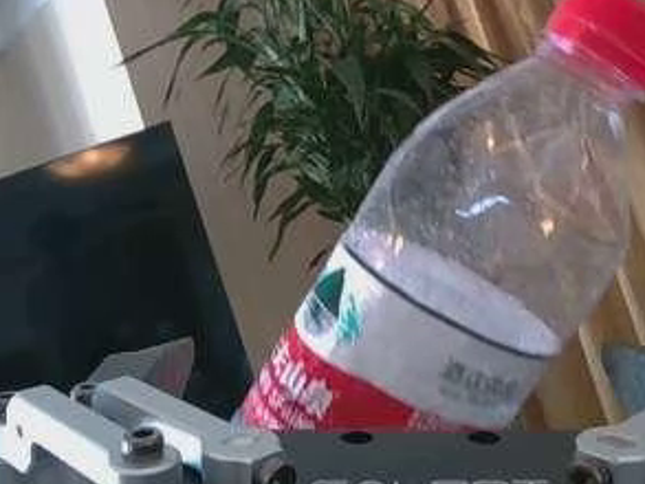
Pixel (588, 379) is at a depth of 2.60 m.
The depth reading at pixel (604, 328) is 2.45 m.
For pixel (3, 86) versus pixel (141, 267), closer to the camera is pixel (141, 267).
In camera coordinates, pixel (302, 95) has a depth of 2.08 m.
